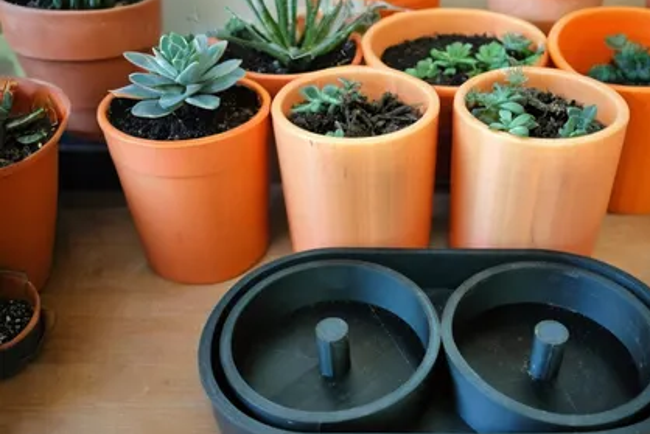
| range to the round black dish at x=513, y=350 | 59.3 centimeters |
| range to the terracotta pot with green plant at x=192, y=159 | 60.3 centimeters |
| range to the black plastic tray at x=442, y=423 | 56.2 centimeters |
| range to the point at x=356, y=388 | 57.2 centimeters |
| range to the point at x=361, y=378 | 57.7 centimeters |
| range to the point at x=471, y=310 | 60.2 centimeters |
